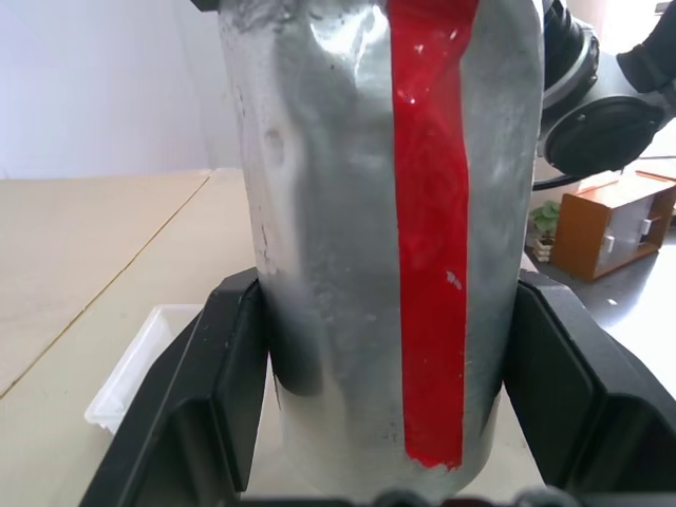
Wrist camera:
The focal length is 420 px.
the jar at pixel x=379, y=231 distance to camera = 0.062 metres.
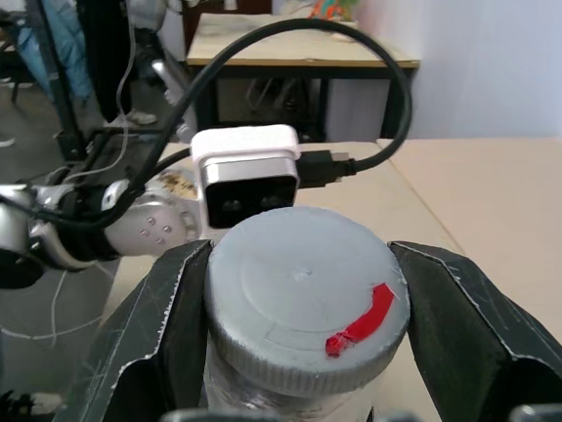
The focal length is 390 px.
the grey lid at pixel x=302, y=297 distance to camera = 0.082 metres.
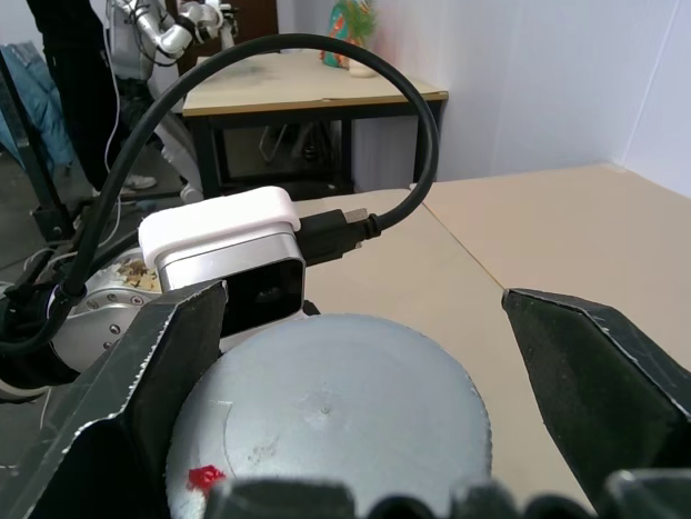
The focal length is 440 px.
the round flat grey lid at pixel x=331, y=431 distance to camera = 0.068 metres.
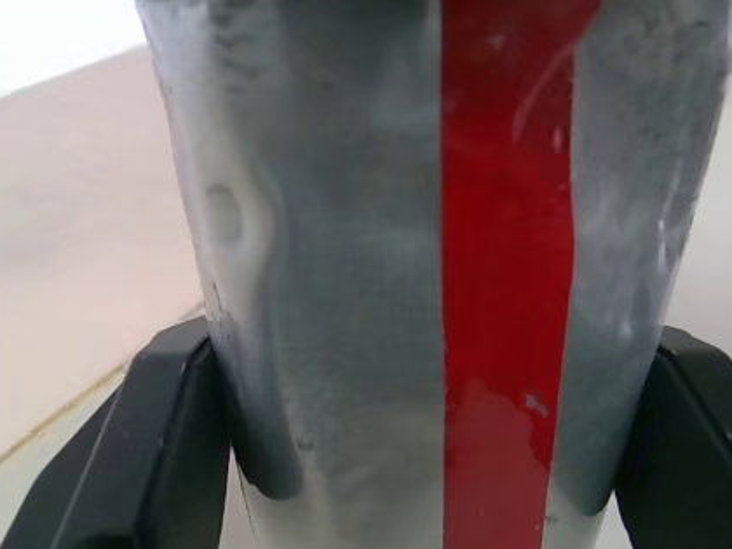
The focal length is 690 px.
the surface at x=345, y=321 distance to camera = 0.062 metres.
